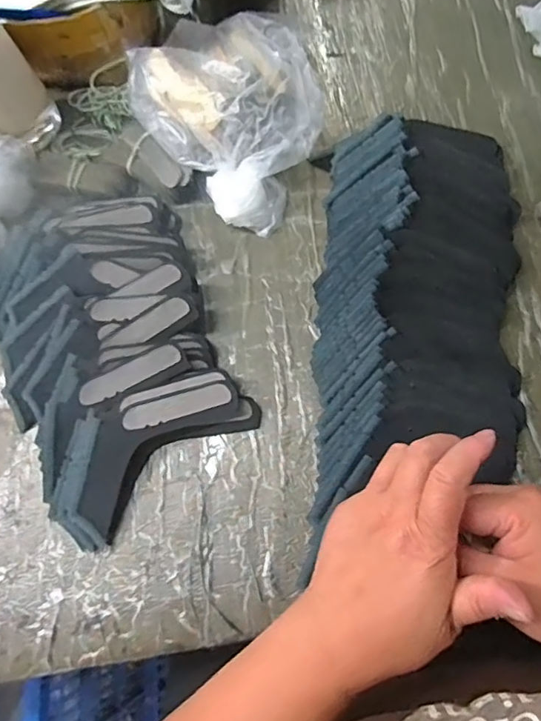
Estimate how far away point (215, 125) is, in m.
0.46
